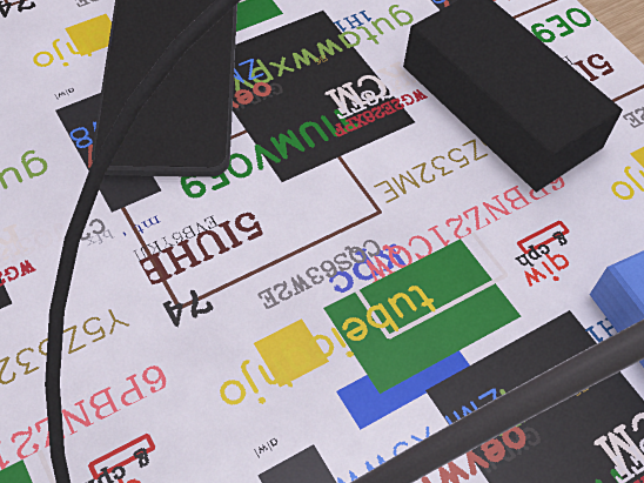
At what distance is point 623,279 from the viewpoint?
43.6 centimetres

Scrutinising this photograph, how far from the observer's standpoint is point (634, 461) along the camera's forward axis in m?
0.421

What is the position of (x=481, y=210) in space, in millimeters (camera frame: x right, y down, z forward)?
(88, -17, 492)

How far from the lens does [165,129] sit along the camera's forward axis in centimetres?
50.0

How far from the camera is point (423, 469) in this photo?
256 millimetres

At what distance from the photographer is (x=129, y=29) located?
54.0cm

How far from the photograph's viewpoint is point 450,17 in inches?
20.49

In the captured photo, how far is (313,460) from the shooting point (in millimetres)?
412

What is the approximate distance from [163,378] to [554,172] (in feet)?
0.784

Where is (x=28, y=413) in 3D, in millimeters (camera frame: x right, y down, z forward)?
(-139, 81, 416)

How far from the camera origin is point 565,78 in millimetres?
499

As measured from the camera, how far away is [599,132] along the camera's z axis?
493mm

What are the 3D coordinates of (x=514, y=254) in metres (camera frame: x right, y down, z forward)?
(0.103, 0.007, 0.478)

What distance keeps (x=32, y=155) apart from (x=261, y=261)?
14.7 cm
